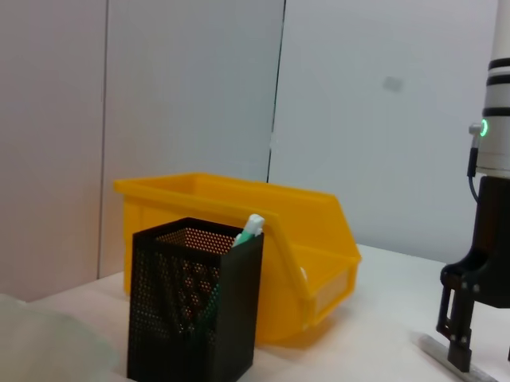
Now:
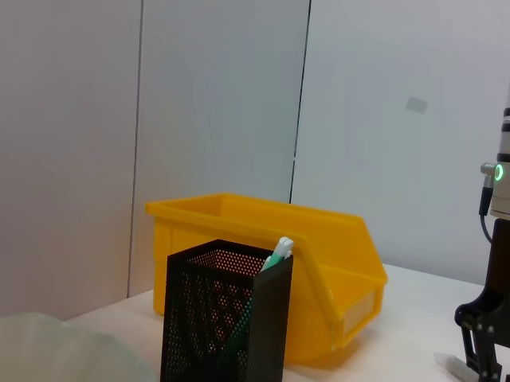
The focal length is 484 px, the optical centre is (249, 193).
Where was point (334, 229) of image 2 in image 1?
[308, 208]
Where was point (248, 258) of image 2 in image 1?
[218, 236]
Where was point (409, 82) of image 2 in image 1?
[387, 61]
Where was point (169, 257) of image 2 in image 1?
[134, 235]
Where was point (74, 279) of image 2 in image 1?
[39, 260]
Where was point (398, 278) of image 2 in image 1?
[373, 258]
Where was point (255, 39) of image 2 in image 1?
[230, 14]
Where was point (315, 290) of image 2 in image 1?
[287, 268]
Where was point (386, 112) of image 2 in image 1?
[362, 92]
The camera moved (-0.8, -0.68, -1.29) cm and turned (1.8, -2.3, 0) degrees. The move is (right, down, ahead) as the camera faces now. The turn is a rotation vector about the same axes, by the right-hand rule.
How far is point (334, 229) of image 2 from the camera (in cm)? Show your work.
Match in image 1: (308, 208)
Lens distortion: small
Corrected for the turn = (308, 208) rotated by (-1.8, 2.3, 0) degrees = (328, 223)
Parallax in x = 328 - 334 = -6 px, too small to triangulate
Depth ≈ 52.6 cm
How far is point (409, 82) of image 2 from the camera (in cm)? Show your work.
Match in image 1: (387, 61)
Lens distortion: small
Corrected for the turn = (387, 61) rotated by (-1.8, 2.3, 0) degrees = (407, 76)
Parallax in y = 76 - 82 = -6 px, too small to triangulate
Depth ≈ 79.2 cm
